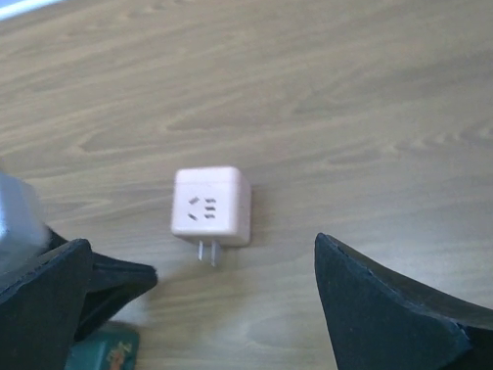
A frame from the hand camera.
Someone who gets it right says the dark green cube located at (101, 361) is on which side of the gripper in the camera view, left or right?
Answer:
Left
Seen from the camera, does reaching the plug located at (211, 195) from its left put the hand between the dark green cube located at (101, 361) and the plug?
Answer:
Yes
